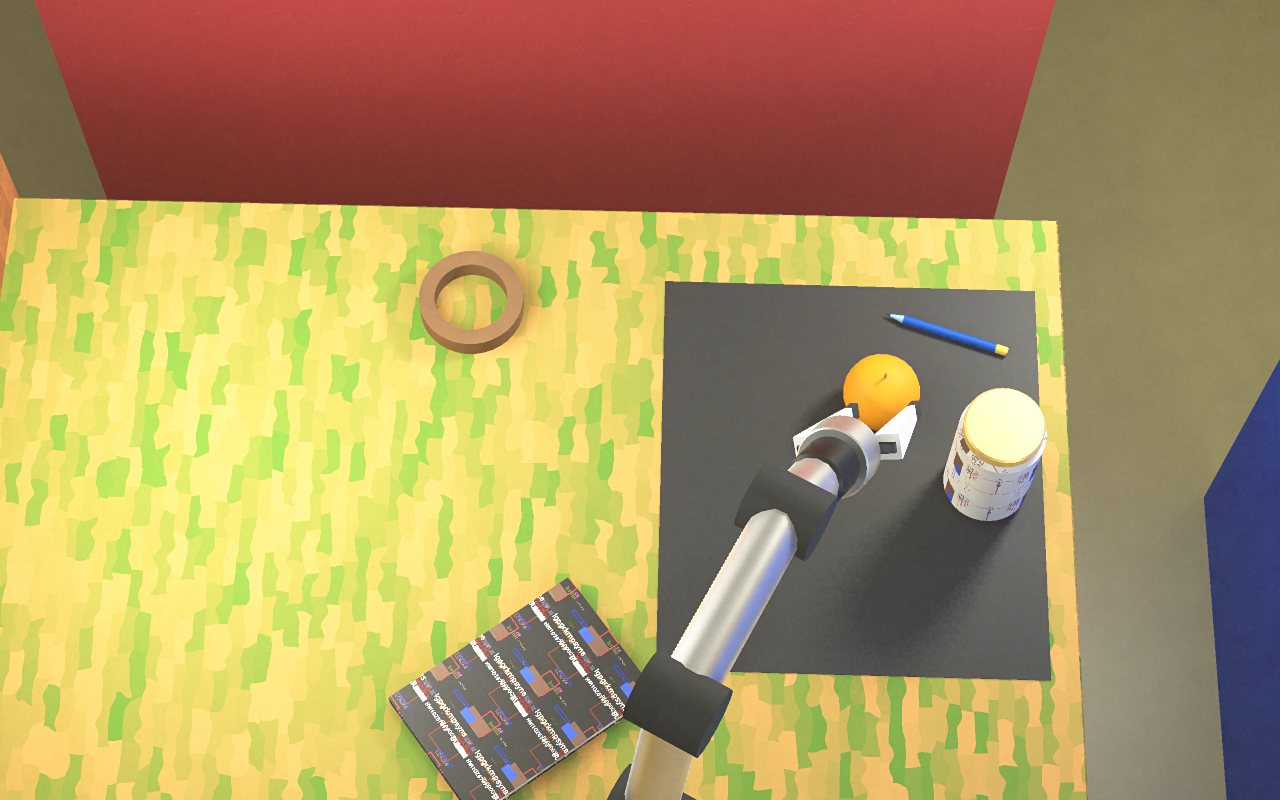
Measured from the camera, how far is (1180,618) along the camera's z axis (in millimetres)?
3414

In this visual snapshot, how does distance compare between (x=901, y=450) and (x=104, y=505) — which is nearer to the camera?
(x=901, y=450)

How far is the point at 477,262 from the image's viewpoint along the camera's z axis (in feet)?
8.891

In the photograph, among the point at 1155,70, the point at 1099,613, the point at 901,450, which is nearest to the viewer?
the point at 901,450

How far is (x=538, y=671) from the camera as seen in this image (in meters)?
2.534

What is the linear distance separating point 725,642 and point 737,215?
72.9 cm

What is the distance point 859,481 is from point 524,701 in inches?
16.20

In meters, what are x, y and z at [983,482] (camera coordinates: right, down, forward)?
(0.336, 0.081, 2.531)

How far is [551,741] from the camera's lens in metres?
2.505

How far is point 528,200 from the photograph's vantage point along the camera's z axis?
3322 millimetres

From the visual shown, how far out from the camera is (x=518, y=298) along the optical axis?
2693mm

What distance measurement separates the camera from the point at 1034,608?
101.65 inches

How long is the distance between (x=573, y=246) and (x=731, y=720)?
0.546 meters

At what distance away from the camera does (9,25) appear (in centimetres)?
377.5

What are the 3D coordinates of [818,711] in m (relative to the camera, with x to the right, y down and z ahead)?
(0.175, 0.305, 2.536)

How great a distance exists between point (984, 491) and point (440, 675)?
56.4 centimetres

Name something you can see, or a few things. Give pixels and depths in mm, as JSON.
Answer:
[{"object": "pen", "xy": [951, 334], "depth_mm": 2697}, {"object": "book", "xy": [519, 696], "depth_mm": 2524}]

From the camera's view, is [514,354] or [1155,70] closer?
[514,354]
